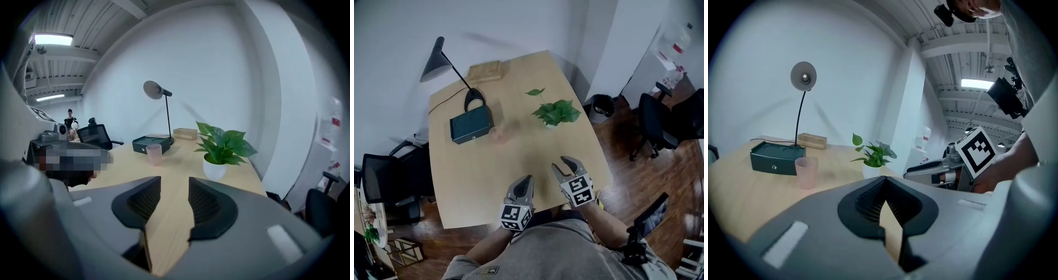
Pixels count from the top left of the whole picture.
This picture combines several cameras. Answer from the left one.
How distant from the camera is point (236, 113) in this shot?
63.6 centimetres

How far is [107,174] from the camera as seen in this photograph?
31.3 centimetres

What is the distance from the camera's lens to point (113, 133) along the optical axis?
5.184ft

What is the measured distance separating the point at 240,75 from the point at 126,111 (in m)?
1.561

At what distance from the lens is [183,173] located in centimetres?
32.5

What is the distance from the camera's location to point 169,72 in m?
0.769

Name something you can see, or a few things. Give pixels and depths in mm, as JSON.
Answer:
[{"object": "plant", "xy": [223, 145], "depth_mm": 221}]

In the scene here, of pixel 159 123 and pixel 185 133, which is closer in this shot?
pixel 185 133

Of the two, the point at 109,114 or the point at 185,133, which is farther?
the point at 109,114

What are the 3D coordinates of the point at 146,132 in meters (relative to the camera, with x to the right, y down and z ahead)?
(-0.415, -0.090, 1.138)

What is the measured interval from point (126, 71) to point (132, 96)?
473 millimetres

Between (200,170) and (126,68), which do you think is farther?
(126,68)

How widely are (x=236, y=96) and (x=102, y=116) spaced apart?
2698mm

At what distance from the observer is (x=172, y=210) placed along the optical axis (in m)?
0.182

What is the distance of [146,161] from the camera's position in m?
0.435

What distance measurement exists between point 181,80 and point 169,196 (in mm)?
944

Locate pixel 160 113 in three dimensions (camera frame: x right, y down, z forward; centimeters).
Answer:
(-17.9, -29.5, 96.6)

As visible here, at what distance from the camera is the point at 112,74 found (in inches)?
44.51
